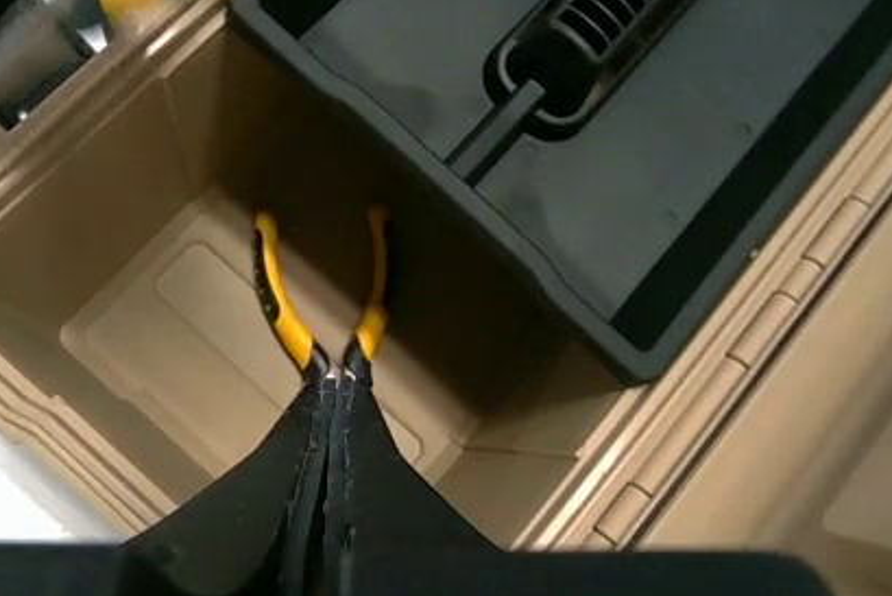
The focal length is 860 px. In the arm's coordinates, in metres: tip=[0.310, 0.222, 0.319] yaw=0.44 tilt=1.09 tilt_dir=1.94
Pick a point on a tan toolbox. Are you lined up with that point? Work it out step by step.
Tan toolbox: pixel (64, 278)
Where the gripper would land, going straight down: (287, 451)
Gap right in the picture ≈ -0.103 m
Gap up in the picture ≈ 0.073 m
Picture right, in the arm's axes = (cos(yaw), sin(yaw)) = (cos(0.44), sin(0.44)) = (0.905, 0.426)
Picture up, in the arm's axes = (-sin(yaw), cos(yaw)) = (-0.426, 0.905)
Move = gap right × picture right + gap up × picture up = -0.103 × (0.905, 0.426) + 0.073 × (-0.426, 0.905) = (-0.124, 0.022) m
Target = tip + move = (0.310, 0.222) + (-0.124, 0.022) = (0.186, 0.244) m
Distance to move = √((-0.124)² + 0.022²) = 0.126 m
Lined up (within 0.02 m)? 0.126 ≥ 0.02, so no
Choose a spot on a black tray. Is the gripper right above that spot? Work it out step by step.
Black tray: pixel (631, 204)
Where the gripper would land, going straight down: (287, 451)
Gap right in the picture ≈ 0.139 m
Gap up in the picture ≈ 0.099 m
Picture right, in the arm's axes = (cos(yaw), sin(yaw)) = (cos(0.44), sin(0.44)) = (0.905, 0.426)
Picture up, in the arm's axes = (-sin(yaw), cos(yaw)) = (-0.426, 0.905)
Move = gap right × picture right + gap up × picture up = 0.139 × (0.905, 0.426) + 0.099 × (-0.426, 0.905) = (0.084, 0.149) m
Target = tip + move = (0.310, 0.222) + (0.084, 0.149) = (0.394, 0.371) m
Distance to move = √(0.084² + 0.149²) = 0.171 m
Lined up (within 0.02 m)? 0.171 ≥ 0.02, so no
